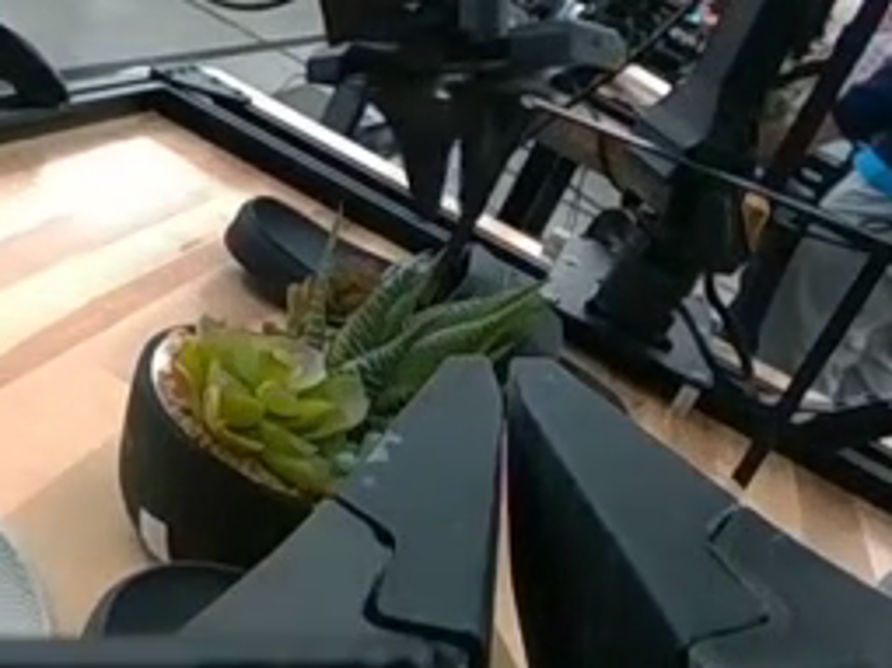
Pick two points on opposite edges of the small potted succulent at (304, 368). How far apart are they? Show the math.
Actual span ≈ 13.2 cm
Edge pixels: (130, 511), (431, 266)
Apparent span = √((431 − 130)² + (511 − 266)²) = 388 px
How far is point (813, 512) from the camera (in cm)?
67.6
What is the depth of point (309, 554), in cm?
6.7
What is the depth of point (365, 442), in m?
0.369
